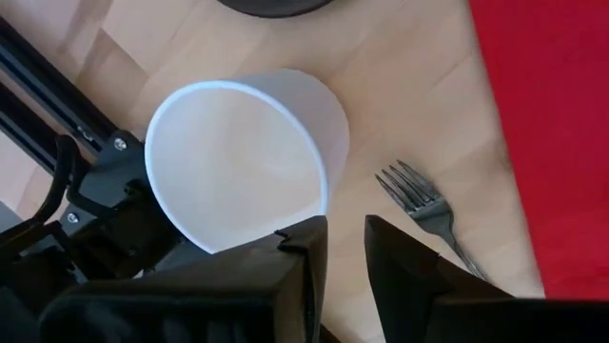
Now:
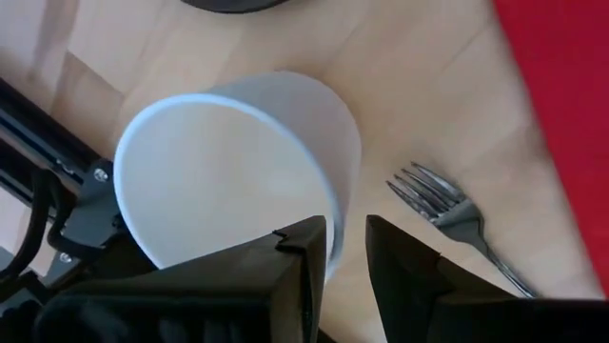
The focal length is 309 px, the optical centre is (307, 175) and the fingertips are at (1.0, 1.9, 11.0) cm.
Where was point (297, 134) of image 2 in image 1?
[305, 126]
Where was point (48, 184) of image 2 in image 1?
[70, 148]
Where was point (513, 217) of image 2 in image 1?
[477, 216]
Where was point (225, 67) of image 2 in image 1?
[245, 60]
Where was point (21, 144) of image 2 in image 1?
[46, 109]
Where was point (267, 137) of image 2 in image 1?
[275, 126]
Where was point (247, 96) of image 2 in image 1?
[267, 88]
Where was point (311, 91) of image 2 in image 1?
[319, 91]
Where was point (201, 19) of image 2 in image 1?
[229, 17]
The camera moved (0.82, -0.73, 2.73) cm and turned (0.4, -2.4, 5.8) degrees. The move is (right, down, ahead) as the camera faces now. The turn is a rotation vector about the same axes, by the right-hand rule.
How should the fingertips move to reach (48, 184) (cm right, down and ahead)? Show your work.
Same point in image 1: (70, 148)
Lens distortion: small
Corrected for the turn = (70, 148) rotated by (-0.4, 2.4, -5.8) degrees = (89, 174)
Shift in x = 89 - 48 = 41 px
Pixels from centre = 89 - 307 = -218 px
Depth = (focal length * move right - pixels from centre * move ahead) / shift = (309 * 0.82 - (-218) * 2.73) / 41 = (253.38 - (-595.14)) / 41 = 848.52 / 41 = 20.7 cm
Right of the camera ≈ -17.6 cm
Down from the camera ≈ 0.6 cm
Offset = (right, down, depth) - fingertips = (-17.6, 0.6, 20.7) - (1.0, 1.9, 11.0) = (-18.6, -1.3, 9.7) cm
Between the fingers? no
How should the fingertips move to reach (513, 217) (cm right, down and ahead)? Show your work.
Same point in image 1: (477, 216)
Lens distortion: small
Corrected for the turn = (477, 216) rotated by (-0.4, 2.4, -5.8) degrees = (498, 201)
Shift in y = 201 - 217 = -16 px
Pixels from centre = 201 - 175 = 26 px
Depth = (focal length * move down - pixels from centre * move ahead) / shift = (309 * (-0.73) - 26 * 2.73) / (-16) = (-225.57 - 70.98) / (-16) = -296.55 / (-16) = 18.5 cm
Right of the camera = (x - centre x) * depth / focal length = (513 - 307) * 18.5 / 309 = 12.3 cm
Down from the camera = (y - centre y) * depth / focal length = (217 - 175) * 18.5 / 309 = 2.5 cm
Offset = (right, down, depth) - fingertips = (12.3, 2.5, 18.5) - (1.0, 1.9, 11.0) = (11.3, 0.6, 7.5) cm
Between the fingers? no
